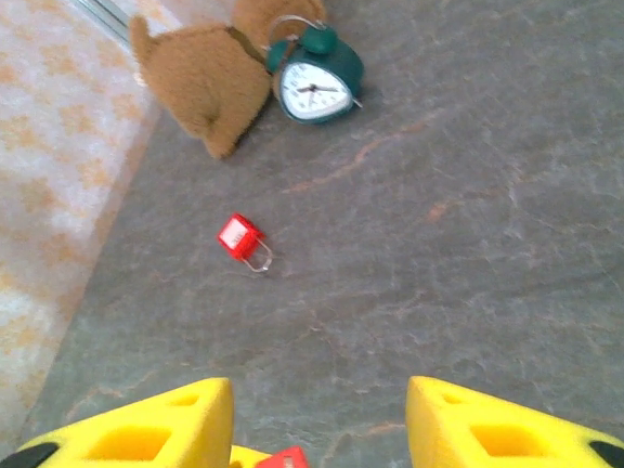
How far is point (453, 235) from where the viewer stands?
0.34 metres

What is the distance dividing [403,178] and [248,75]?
24.4 cm

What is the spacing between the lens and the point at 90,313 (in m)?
0.61

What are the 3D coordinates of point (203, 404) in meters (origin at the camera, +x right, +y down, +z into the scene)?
(-0.020, 0.031, 0.076)

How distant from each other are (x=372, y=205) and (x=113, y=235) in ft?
1.50

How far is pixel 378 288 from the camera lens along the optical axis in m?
0.36

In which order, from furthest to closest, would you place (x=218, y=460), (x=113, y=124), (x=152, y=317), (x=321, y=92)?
(x=113, y=124) → (x=152, y=317) → (x=321, y=92) → (x=218, y=460)

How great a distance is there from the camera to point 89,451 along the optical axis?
0.06 metres

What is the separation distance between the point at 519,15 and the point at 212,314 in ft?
1.41

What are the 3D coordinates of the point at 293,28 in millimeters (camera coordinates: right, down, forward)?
(-21, -232, 479)

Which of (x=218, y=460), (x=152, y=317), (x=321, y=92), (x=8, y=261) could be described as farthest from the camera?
(x=8, y=261)

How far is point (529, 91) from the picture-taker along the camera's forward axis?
355mm

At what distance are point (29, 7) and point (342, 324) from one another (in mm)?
694

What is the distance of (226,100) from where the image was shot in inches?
20.33

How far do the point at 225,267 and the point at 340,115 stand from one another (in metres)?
0.22

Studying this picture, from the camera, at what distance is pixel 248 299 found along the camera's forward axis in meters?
0.44

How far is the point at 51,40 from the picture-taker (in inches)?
26.85

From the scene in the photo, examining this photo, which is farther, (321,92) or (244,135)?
(244,135)

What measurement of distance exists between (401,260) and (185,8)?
0.59 metres

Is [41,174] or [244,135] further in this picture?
[41,174]

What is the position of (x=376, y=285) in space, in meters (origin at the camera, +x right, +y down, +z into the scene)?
(0.056, 0.044, 0.364)

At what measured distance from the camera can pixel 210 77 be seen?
495mm

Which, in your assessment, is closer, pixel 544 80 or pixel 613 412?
pixel 613 412
